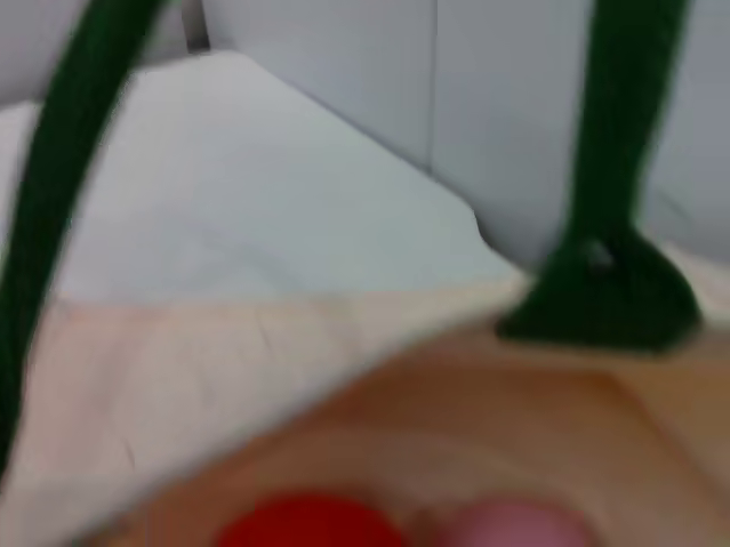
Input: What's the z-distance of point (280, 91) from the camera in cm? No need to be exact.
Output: 66 centimetres.
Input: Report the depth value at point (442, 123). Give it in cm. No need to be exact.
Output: 49 centimetres.
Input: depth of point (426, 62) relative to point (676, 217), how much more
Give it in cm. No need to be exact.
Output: 12 centimetres.
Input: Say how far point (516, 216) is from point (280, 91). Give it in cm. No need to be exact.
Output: 30 centimetres.
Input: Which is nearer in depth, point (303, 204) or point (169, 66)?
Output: Point (303, 204).
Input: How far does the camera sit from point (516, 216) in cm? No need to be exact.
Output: 46 centimetres.
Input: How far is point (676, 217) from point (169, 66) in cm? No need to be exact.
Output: 55 centimetres.
